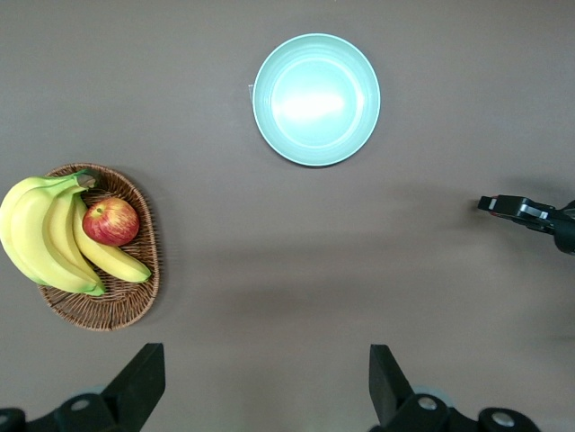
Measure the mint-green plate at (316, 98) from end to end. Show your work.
Actual span ≈ 19.8 cm
Endpoints: (316, 33), (316, 166)
Apparent span = 166 - 33 = 133 px
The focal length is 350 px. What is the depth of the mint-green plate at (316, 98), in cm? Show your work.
Distance from the camera = focal length * actual span / apparent span = 350 * 19.8 / 133 = 52.1 cm
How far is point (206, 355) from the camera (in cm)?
62.0
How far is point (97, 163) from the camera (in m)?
0.57
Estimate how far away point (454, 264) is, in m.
0.60
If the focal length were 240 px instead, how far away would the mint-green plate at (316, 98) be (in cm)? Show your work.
Distance from the camera = focal length * actual span / apparent span = 240 * 19.8 / 133 = 35.7 cm
